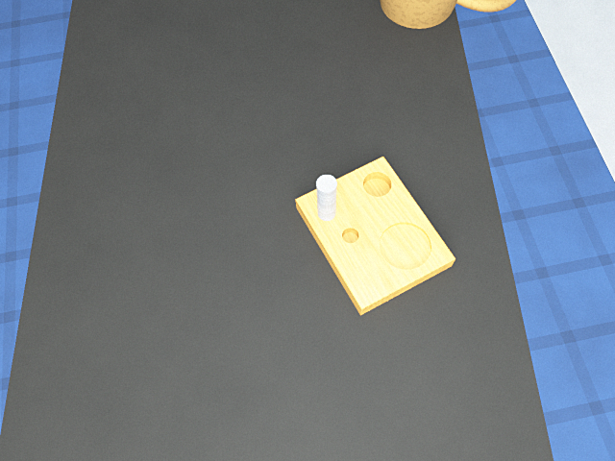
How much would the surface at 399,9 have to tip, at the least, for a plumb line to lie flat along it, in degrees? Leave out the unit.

9

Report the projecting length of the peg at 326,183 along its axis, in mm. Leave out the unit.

42

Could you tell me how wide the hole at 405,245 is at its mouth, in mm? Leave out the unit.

35

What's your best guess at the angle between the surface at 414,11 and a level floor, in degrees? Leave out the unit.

82

